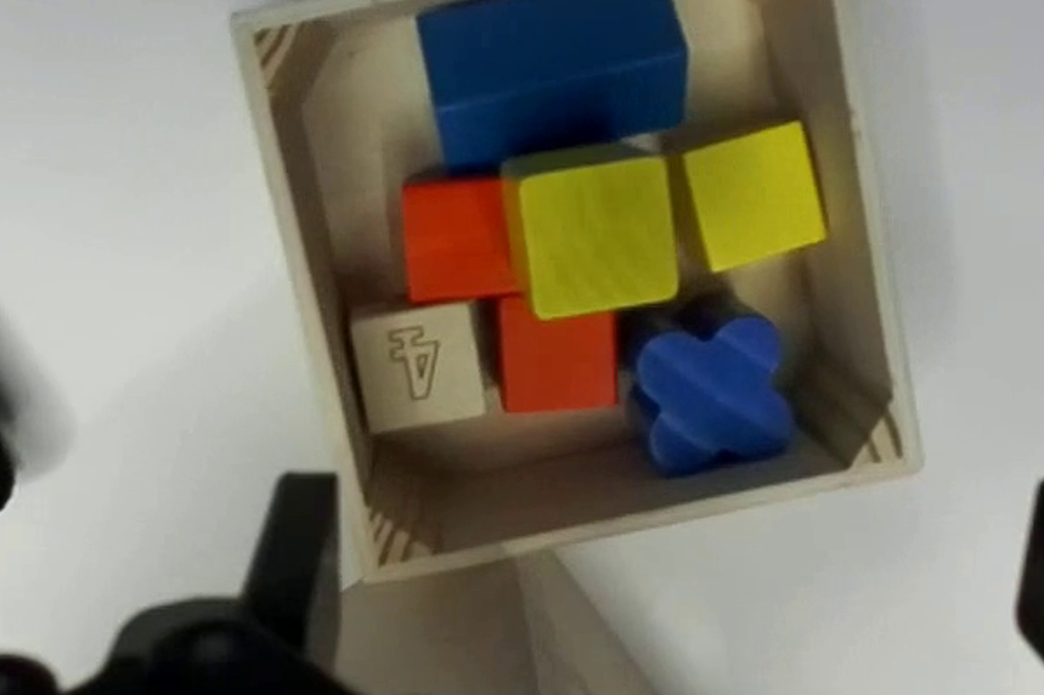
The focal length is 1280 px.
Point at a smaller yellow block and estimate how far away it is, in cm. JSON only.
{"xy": [748, 173], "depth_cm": 31.2}
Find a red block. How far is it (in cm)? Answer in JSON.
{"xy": [561, 353], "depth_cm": 32.0}
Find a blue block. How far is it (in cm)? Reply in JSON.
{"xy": [554, 56], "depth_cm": 30.0}
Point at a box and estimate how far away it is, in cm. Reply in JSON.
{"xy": [484, 488], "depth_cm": 33.6}
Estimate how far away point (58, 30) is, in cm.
33.7
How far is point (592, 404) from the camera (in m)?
0.32
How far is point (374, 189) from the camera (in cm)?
34.3
